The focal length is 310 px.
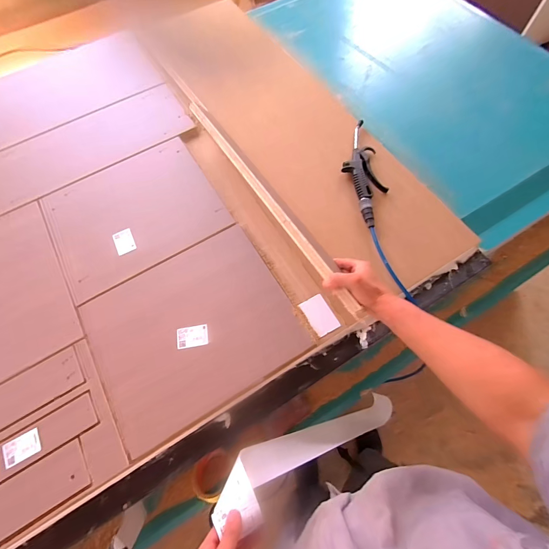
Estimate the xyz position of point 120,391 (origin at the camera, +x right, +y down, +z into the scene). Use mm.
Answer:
(-297, 226, 593)

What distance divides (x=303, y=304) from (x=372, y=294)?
0.186 m

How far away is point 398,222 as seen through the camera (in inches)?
29.30

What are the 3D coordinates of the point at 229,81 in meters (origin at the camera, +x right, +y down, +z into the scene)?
(-0.136, -0.581, 0.925)

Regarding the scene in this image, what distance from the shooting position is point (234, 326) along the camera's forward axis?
71.1 centimetres

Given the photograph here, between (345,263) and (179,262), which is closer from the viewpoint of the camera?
(345,263)

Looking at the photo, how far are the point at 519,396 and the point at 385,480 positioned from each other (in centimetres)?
18.0

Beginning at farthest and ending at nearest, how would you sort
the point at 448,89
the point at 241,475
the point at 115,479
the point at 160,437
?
the point at 448,89 → the point at 160,437 → the point at 115,479 → the point at 241,475

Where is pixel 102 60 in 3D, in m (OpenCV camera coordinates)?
(-0.572, -0.711, 1.023)

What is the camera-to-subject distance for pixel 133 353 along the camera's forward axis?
0.641 meters

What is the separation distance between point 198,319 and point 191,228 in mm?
218

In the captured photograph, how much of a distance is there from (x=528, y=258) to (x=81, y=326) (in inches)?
48.00

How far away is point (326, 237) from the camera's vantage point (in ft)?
2.403

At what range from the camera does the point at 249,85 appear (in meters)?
0.911

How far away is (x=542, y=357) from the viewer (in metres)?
1.538

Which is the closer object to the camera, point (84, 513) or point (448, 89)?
point (84, 513)

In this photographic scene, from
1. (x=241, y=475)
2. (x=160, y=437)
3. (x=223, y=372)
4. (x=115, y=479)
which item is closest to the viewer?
(x=241, y=475)

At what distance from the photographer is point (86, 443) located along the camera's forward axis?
54.7cm

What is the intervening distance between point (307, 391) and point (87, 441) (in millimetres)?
450

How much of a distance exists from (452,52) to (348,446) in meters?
1.558

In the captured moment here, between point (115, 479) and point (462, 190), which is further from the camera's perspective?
point (462, 190)

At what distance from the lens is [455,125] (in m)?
1.139

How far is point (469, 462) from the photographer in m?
1.154
